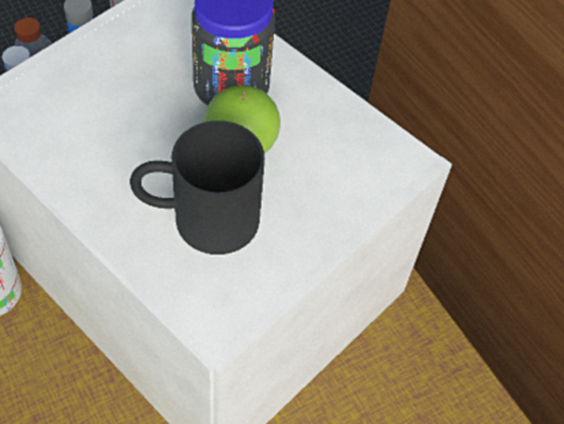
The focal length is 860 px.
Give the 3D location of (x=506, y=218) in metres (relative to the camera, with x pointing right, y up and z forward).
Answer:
(0.366, -0.011, 1.434)

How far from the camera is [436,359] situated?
0.98 meters

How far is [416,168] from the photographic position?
0.81 meters

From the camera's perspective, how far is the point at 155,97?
839mm

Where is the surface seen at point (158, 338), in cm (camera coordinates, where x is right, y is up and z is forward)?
(-10.7, -10.9, 74.6)

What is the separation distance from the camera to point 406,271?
0.97m

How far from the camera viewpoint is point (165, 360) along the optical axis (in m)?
0.77

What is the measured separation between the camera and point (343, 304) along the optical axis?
2.792 ft

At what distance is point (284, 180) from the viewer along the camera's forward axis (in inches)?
31.28

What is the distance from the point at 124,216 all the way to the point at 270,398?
0.815 feet

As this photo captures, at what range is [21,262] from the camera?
3.287 feet

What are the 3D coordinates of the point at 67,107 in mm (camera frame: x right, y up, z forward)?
(-209, 102, 826)

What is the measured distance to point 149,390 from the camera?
0.90 m
